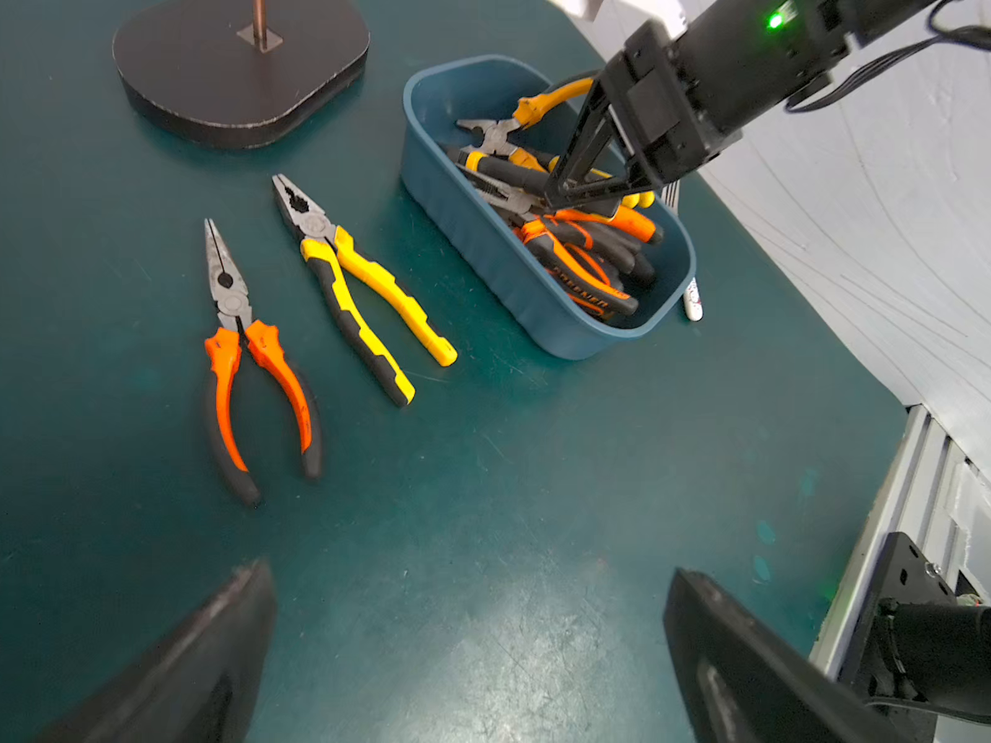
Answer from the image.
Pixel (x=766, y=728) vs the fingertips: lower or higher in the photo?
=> lower
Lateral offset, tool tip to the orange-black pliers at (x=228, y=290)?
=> 14.2cm left
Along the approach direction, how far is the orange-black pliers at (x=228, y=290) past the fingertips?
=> 17.2cm
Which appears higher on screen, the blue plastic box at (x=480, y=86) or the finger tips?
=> the blue plastic box at (x=480, y=86)
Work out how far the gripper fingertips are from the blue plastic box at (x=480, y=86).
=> 37.9cm
